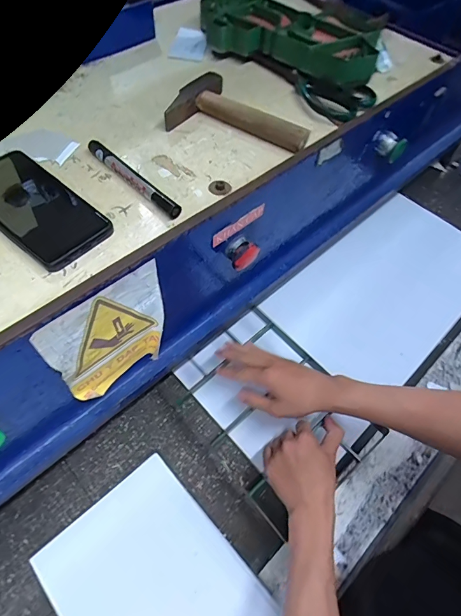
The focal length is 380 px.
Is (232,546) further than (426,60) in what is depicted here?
No

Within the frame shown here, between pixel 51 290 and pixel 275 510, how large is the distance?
0.422 meters

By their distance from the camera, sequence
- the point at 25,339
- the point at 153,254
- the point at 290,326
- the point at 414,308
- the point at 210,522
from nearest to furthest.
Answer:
the point at 25,339, the point at 153,254, the point at 210,522, the point at 414,308, the point at 290,326

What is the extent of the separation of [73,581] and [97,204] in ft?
1.512

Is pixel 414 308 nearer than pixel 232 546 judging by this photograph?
No

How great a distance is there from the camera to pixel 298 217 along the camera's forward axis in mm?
546

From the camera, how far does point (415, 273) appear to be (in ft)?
3.254

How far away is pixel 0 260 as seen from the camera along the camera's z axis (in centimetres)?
34.5

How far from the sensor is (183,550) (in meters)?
0.502

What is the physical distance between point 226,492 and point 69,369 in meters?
0.306

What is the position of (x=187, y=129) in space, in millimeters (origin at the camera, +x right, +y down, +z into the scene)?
(-53, -221, 467)

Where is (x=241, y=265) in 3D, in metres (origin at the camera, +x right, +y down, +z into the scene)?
(0.013, -0.050, 0.451)

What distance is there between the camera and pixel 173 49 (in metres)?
0.568

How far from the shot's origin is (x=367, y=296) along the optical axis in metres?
1.121

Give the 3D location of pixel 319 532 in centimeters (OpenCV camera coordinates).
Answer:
(9.8, 24.5, 41.3)

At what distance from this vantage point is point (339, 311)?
1195 mm

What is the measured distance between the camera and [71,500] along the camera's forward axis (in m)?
0.527

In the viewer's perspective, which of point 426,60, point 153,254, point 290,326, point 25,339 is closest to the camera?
point 25,339

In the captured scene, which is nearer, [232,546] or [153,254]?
[153,254]

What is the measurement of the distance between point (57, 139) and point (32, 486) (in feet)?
1.534

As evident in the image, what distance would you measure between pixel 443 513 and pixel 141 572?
1.469 ft

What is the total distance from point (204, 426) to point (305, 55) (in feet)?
1.789

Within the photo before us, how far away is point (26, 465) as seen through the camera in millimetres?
432
